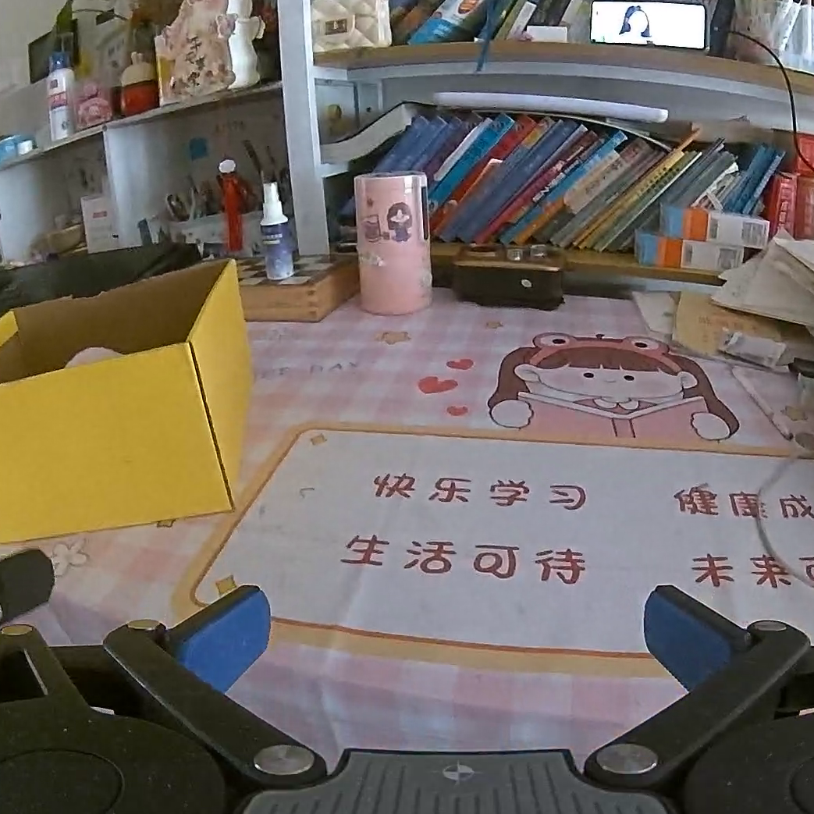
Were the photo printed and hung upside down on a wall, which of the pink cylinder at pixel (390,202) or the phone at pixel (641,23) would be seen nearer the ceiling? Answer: the pink cylinder
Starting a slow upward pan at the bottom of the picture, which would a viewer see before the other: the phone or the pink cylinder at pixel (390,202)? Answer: the pink cylinder
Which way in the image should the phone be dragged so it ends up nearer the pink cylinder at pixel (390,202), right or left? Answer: left
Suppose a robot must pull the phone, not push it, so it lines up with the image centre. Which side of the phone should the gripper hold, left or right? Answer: left
